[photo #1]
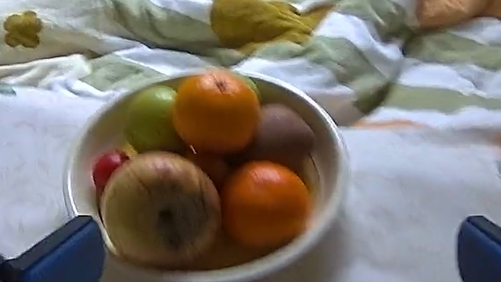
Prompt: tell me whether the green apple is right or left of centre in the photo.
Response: left

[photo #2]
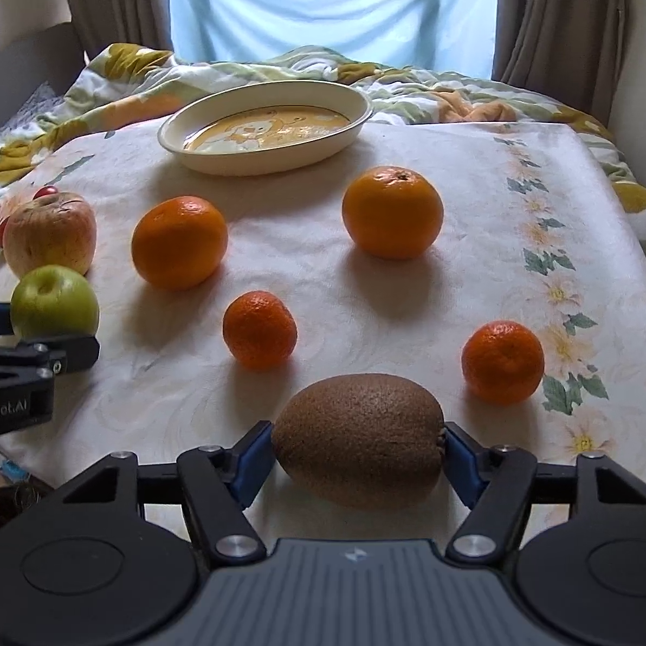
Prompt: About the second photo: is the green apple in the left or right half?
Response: left

